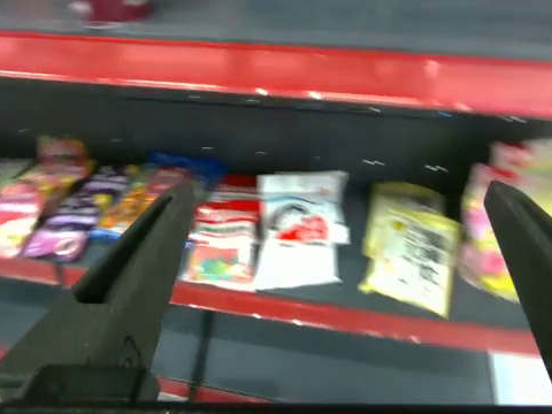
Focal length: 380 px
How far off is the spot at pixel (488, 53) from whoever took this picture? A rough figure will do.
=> The camera is 28 centimetres from the spot at pixel (488, 53).
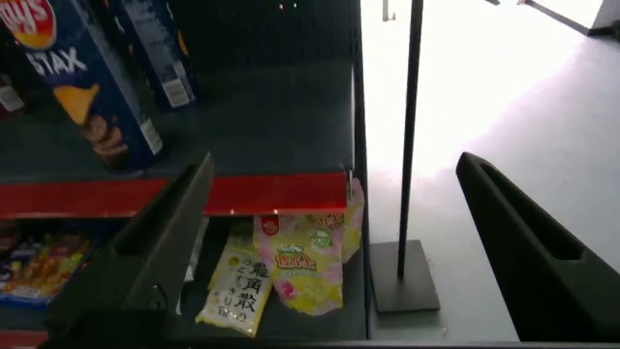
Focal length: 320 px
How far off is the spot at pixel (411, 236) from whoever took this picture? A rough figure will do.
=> The camera is 133 centimetres from the spot at pixel (411, 236).
